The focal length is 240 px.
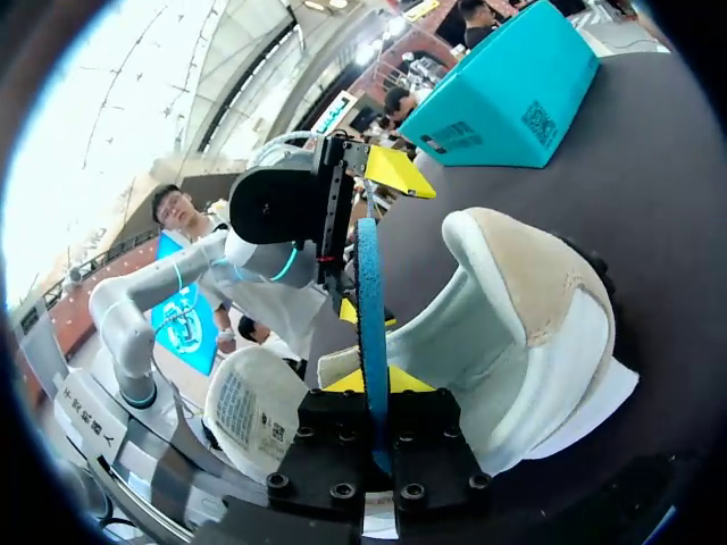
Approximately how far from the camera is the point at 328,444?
6.1 centimetres

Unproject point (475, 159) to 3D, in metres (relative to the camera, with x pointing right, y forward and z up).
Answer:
(0.158, 0.339, 0.199)

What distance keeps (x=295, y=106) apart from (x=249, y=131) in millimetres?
1443

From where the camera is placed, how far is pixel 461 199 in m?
0.35

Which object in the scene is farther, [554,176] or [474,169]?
[474,169]

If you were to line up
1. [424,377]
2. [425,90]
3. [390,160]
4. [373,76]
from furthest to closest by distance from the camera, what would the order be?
1. [373,76]
2. [425,90]
3. [424,377]
4. [390,160]

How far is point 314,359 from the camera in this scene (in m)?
0.61

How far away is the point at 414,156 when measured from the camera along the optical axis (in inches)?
91.70

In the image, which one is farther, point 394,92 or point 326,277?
point 394,92

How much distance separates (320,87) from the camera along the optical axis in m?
4.99

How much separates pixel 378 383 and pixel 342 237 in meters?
0.16

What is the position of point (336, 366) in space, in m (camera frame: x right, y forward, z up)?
(-0.024, 0.126, -0.048)

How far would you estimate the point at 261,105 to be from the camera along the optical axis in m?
4.47

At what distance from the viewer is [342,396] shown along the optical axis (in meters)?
0.08

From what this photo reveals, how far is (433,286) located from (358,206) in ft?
7.65

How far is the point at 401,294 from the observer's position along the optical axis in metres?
0.37

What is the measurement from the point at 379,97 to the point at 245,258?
687.1 centimetres

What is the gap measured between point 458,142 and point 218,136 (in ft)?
21.58

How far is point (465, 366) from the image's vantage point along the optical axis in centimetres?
13.5

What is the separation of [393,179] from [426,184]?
1.7 centimetres

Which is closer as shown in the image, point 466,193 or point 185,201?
point 466,193

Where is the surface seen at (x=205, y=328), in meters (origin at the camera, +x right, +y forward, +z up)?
(-1.216, 1.312, -0.342)

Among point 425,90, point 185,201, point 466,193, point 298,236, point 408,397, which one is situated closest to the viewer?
point 408,397
